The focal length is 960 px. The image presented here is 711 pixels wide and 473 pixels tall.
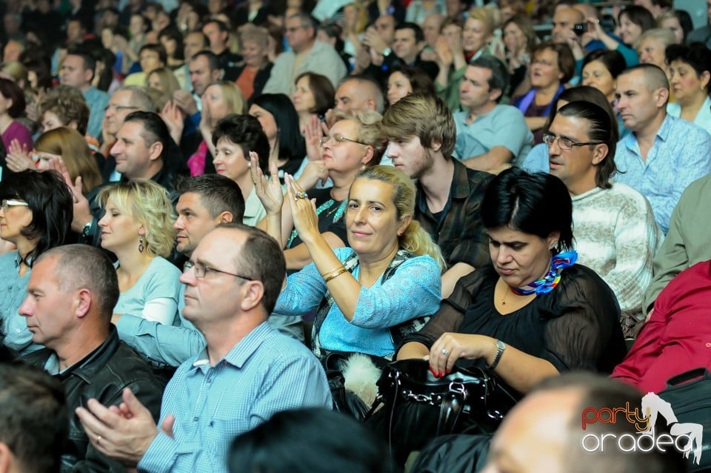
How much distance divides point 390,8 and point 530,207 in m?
6.65

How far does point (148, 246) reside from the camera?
12.9 ft

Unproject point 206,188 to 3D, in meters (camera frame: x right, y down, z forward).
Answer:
(-0.61, -0.19, 3.87)

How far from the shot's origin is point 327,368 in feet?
10.8

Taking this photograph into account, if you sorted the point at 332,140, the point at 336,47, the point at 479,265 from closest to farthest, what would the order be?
the point at 479,265, the point at 332,140, the point at 336,47

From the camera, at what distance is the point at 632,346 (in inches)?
115

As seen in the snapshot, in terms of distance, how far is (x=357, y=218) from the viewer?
334 cm

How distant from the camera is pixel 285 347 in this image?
8.11 ft

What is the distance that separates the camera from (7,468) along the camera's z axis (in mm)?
1898

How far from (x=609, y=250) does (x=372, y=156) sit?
1261 millimetres

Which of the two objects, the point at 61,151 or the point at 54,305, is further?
the point at 61,151

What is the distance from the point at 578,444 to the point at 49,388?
1.18 meters

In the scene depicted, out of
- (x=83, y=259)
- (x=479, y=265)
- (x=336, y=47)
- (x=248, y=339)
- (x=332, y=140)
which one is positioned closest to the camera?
(x=248, y=339)

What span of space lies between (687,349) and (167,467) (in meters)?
1.48

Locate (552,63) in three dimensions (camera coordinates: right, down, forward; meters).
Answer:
(1.26, -1.11, 6.13)

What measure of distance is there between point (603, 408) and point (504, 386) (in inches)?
52.3

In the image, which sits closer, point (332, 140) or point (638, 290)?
point (638, 290)

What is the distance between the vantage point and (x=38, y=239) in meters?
3.95

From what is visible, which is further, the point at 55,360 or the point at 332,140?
the point at 332,140

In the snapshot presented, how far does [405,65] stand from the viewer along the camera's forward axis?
652cm

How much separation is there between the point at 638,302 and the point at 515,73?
3.65m

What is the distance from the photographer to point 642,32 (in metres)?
6.85

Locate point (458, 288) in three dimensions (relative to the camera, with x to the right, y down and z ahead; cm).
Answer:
(35, 18, 326)
